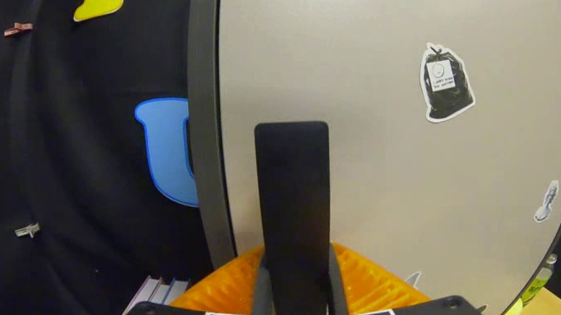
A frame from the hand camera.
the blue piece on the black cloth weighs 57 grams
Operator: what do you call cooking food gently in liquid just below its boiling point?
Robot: simmering
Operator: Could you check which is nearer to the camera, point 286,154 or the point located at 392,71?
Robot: Point 286,154 is closer to the camera.
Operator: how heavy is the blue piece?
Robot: 57 grams
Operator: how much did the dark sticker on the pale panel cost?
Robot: can't tell the price of the sticker from the photo.
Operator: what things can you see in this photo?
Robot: pale panel, stickers, black cloth, blue and yellow shapes, orange gripper parts
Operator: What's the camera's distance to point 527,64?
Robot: It's 13.2 cm away.
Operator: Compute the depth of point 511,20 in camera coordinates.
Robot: That's 12.3 cm.
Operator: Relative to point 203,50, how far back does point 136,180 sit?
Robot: Something like 47.1 cm.
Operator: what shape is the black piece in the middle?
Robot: a long rectangle
